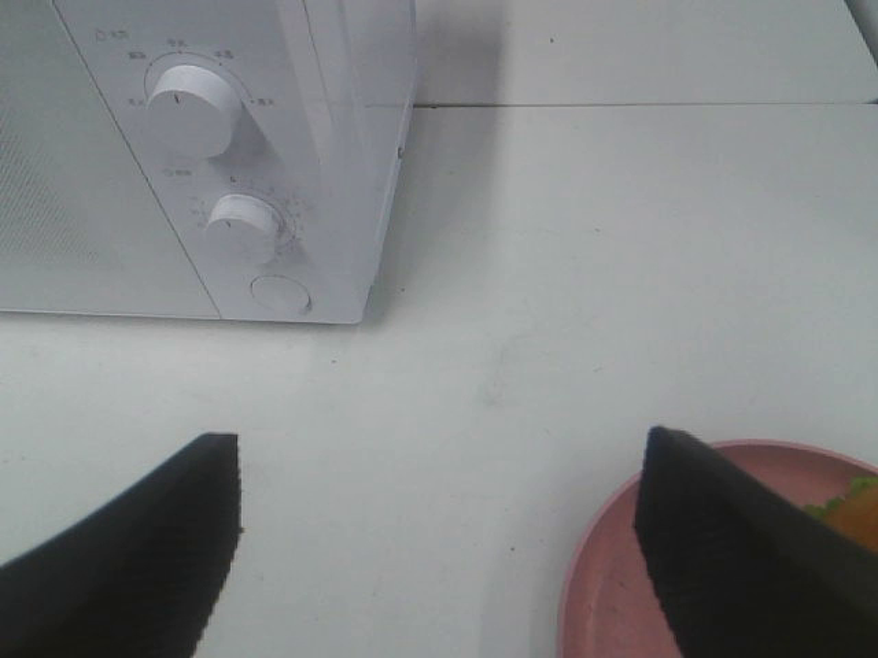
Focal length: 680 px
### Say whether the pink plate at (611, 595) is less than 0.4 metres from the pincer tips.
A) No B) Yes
B

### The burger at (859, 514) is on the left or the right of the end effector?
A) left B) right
B

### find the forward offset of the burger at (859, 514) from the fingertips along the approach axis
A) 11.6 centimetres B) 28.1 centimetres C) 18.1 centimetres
A

